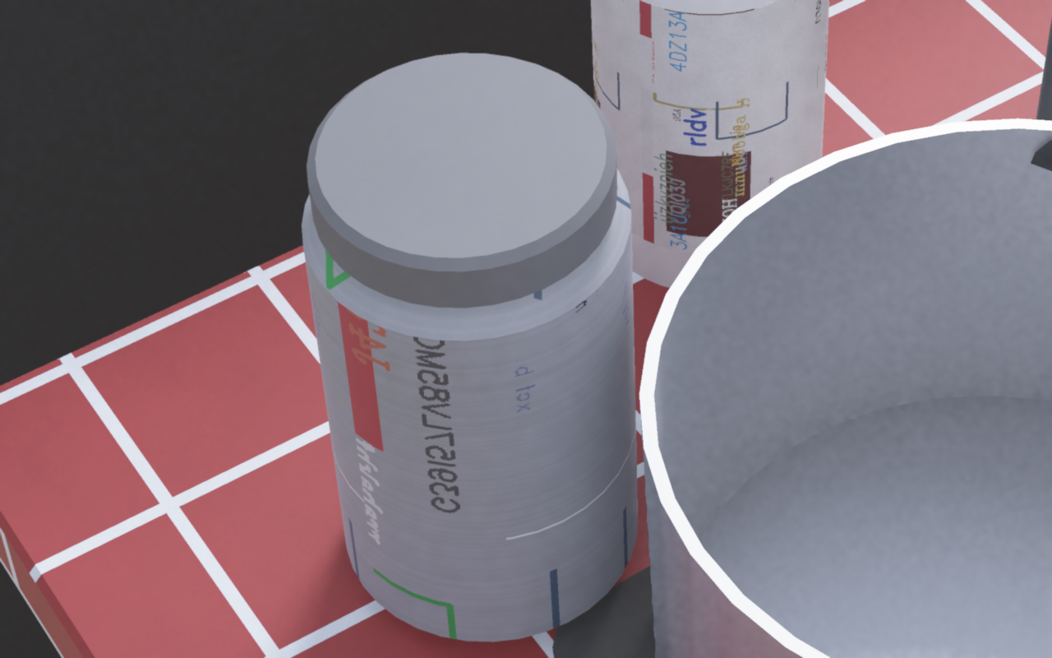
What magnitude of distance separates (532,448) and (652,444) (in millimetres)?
38

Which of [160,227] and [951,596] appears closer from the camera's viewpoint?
[951,596]

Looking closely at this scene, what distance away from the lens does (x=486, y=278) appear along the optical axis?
1.943 feet

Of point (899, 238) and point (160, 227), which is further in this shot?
point (160, 227)

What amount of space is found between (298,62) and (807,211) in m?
0.324

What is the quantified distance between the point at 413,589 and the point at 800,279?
0.116 meters

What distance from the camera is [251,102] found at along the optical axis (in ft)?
3.109

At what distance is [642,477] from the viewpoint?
0.721m

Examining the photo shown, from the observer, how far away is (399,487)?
645 mm

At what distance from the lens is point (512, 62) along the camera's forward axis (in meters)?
0.629

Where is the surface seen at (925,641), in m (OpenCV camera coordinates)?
(0.094, 0.073, 0.677)

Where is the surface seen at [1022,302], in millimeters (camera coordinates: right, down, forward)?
(121, -7, 702)

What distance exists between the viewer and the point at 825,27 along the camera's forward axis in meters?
0.720

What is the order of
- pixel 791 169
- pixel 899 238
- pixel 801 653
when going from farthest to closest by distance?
pixel 791 169
pixel 899 238
pixel 801 653

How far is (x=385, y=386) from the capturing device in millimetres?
620

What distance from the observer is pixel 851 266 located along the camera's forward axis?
684 millimetres

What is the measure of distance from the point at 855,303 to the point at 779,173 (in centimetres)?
5.6

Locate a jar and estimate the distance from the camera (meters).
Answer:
[476,342], 0.602 meters
